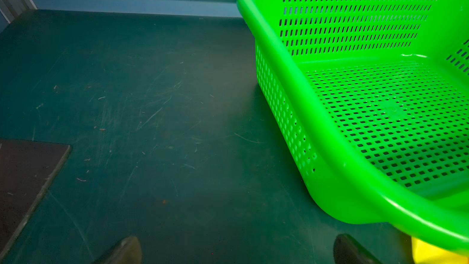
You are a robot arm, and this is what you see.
<question>How much more forward travel do the fingers need to be level with the bright green perforated plastic basket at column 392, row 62? Use centimetres. Just the number.</question>
<answer>26.3</answer>
<question>Looking at the image, is the bright green perforated plastic basket situated on the gripper's left or right?</question>
<answer>right</answer>
